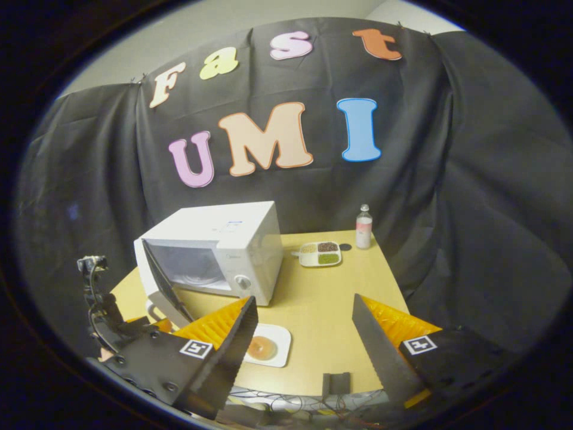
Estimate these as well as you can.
What depth does the camera see the spot at pixel <205, 257> at? Answer: approximately 708 millimeters
Depth of the spot at pixel <310, 162> from the viewer? Answer: approximately 719 millimeters
Depth to the spot at pixel <167, 227>, please. Answer: approximately 556 millimeters
For this image, determine the depth of the spot at pixel <303, 344>. Answer: approximately 353 millimeters
